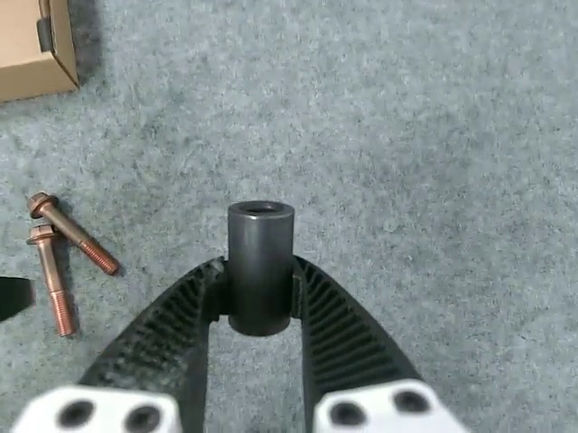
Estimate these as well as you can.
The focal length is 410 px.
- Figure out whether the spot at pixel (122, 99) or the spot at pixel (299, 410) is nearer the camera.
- the spot at pixel (299, 410)
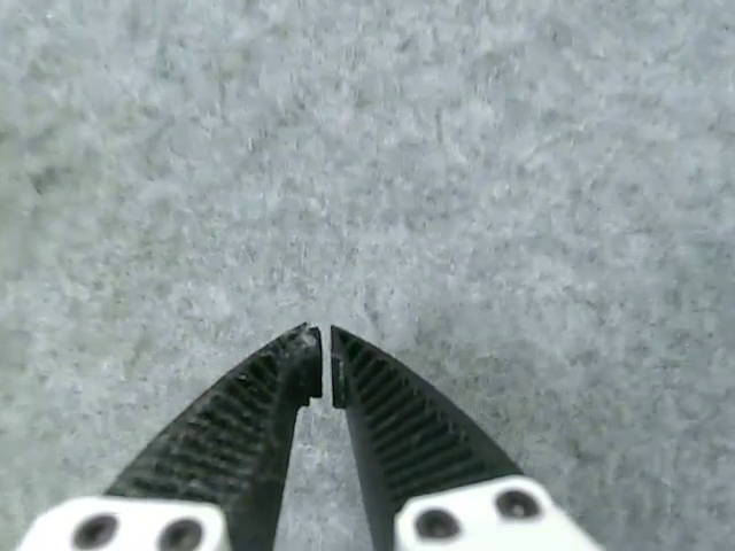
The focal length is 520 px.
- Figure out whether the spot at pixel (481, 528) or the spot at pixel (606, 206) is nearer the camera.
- the spot at pixel (481, 528)
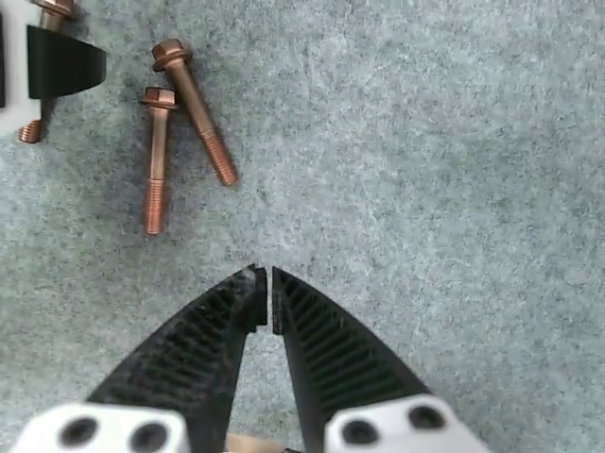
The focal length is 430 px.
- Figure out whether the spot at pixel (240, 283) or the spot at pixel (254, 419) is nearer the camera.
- the spot at pixel (240, 283)
